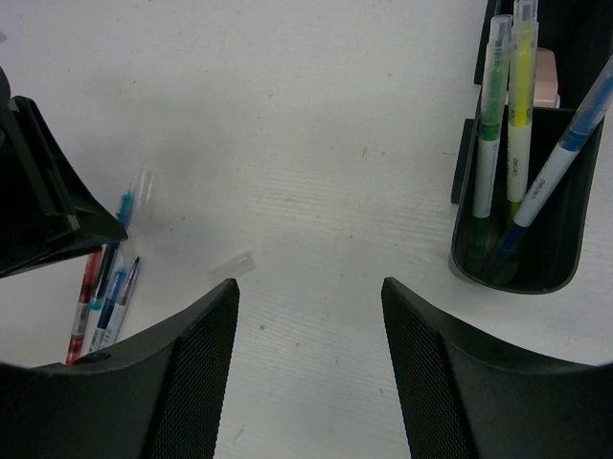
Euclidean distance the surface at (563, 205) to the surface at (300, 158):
19.3 centimetres.
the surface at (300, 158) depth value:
31.1 centimetres.
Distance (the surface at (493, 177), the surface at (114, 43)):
40.9 centimetres.
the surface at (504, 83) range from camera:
16.3 centimetres.
